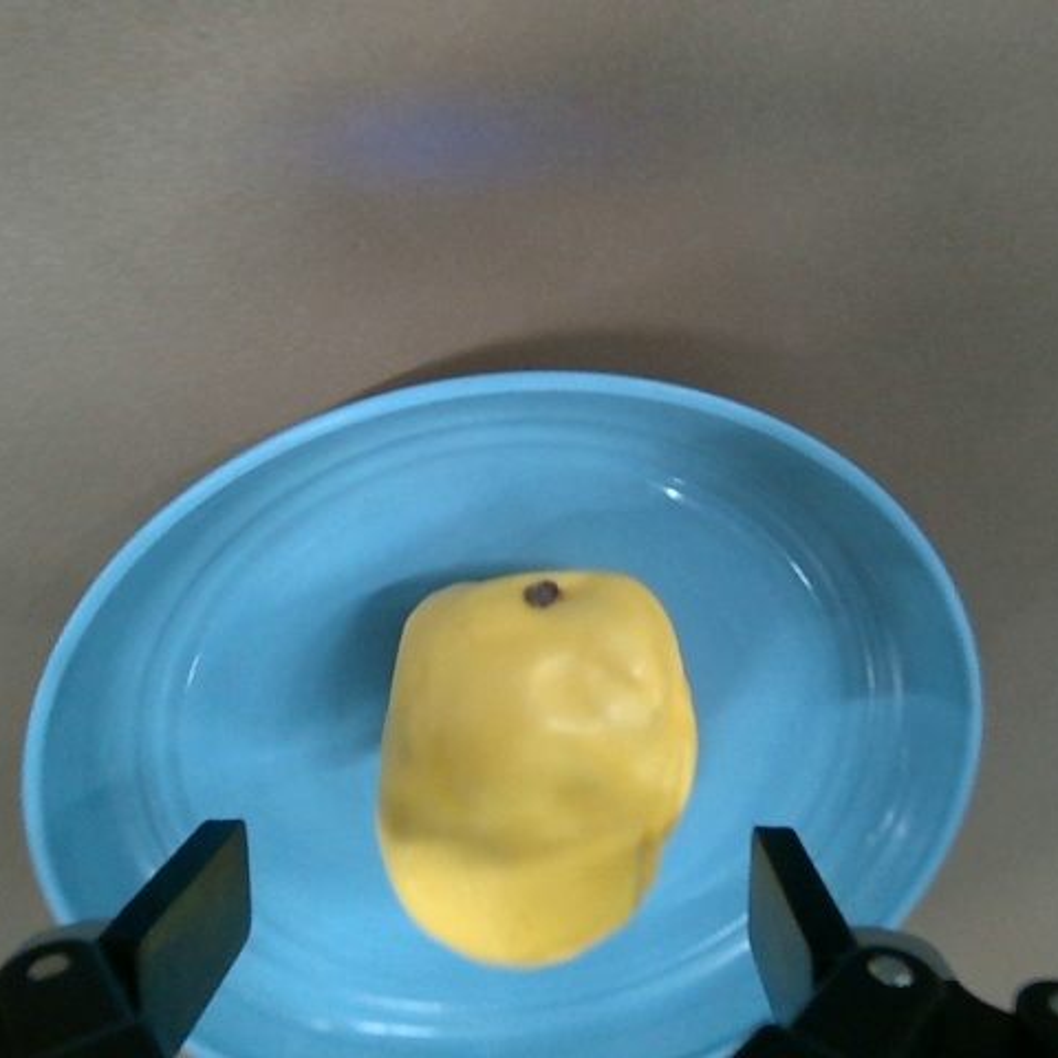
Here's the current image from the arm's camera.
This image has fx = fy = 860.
(1) To bring the blue plate @ [823, 642] to the potato, is the motion to the right or to the left in the image?
Solution: Left
(2) Is the potato wider than a width of 0.025 metres? Reply YES or NO.
Solution: YES
